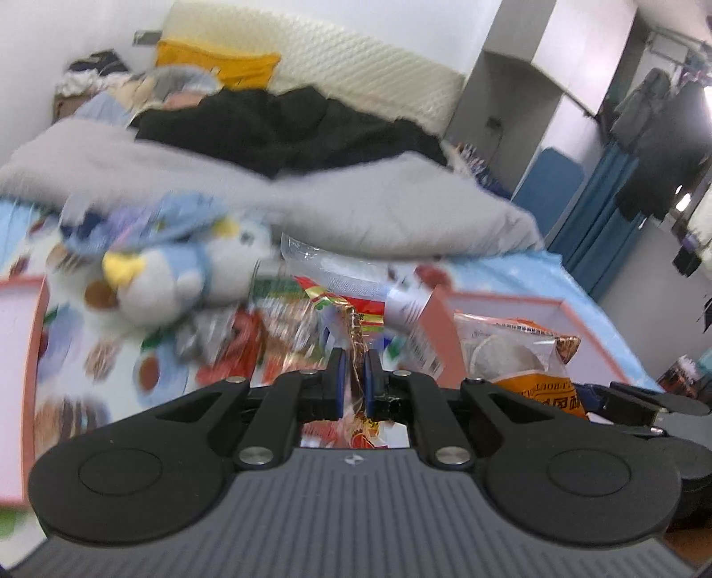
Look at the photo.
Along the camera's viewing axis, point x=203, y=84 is 107.2 centimetres out.
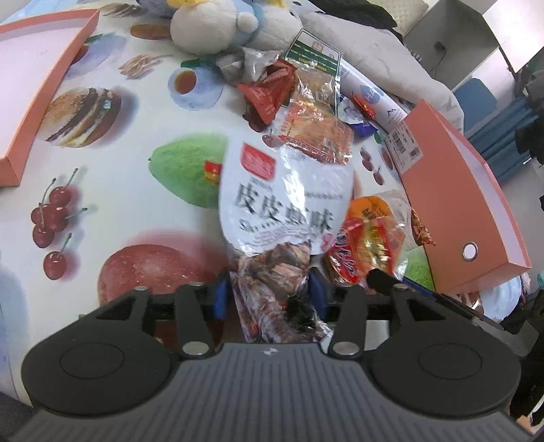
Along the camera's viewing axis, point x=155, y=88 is 24.0 centimetres out.
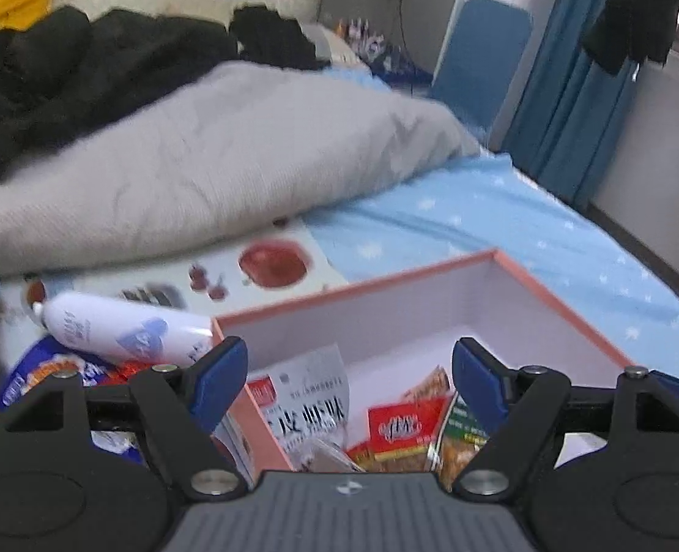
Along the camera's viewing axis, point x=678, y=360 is 57.6 centimetres out.
